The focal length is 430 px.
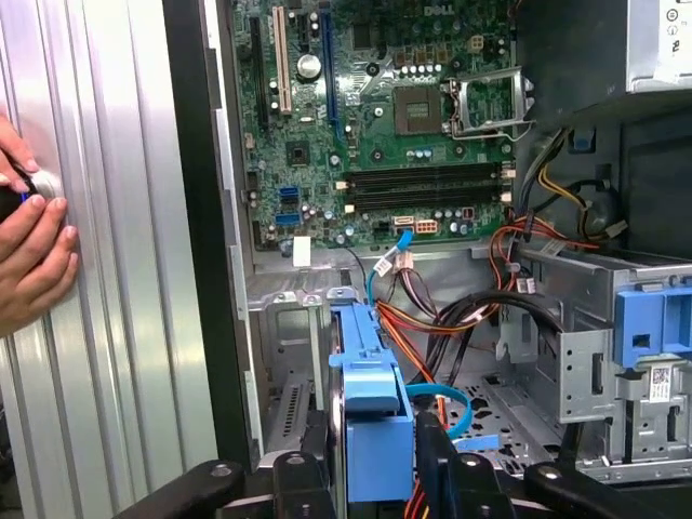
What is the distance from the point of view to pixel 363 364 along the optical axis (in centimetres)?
15.3

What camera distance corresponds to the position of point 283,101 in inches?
14.78

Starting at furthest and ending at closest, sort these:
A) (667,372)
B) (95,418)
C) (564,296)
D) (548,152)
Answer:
(95,418)
(548,152)
(564,296)
(667,372)

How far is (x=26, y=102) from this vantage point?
389 millimetres

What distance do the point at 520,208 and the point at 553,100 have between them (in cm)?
9.8

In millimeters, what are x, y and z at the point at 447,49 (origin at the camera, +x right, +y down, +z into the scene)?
(91, -194, 381)

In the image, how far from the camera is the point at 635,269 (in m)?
0.26

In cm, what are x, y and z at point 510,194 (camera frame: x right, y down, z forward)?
(15.4, -6.6, 39.9)

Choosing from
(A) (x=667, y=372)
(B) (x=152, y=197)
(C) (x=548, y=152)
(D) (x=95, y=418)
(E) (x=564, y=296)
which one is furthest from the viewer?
(D) (x=95, y=418)

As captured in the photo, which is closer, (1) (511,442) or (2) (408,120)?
(1) (511,442)

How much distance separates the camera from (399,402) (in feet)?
0.45

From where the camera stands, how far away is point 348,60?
381 millimetres

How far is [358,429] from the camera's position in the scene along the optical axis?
0.14 meters

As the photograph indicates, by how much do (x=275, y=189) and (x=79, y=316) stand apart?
0.775 ft

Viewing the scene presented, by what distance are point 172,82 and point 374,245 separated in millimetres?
230

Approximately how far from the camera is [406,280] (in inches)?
15.84

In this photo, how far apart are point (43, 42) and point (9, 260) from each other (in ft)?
0.65

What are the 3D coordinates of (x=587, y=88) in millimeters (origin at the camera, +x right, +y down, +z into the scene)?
(166, -121, 290)

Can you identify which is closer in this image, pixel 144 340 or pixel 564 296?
pixel 564 296

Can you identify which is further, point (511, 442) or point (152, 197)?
point (152, 197)

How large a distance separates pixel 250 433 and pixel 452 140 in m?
0.30

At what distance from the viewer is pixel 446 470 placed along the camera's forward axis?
109 millimetres

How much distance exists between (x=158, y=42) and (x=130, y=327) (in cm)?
27.2
